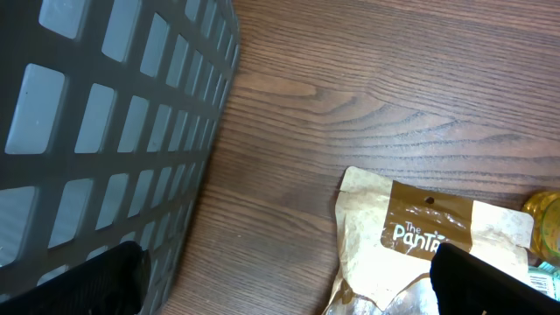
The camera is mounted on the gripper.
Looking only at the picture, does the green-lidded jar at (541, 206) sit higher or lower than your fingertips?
Higher.

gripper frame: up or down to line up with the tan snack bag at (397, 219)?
Down.

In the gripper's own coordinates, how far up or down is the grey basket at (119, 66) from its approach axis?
Up: 5.6 centimetres.

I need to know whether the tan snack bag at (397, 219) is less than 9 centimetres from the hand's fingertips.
No.

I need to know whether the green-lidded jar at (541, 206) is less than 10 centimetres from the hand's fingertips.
No.

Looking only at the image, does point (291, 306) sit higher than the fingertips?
No.

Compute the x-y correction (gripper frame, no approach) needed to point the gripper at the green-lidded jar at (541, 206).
Right: 21.4 centimetres; down: 6.4 centimetres.

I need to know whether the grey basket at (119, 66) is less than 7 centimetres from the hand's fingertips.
No.

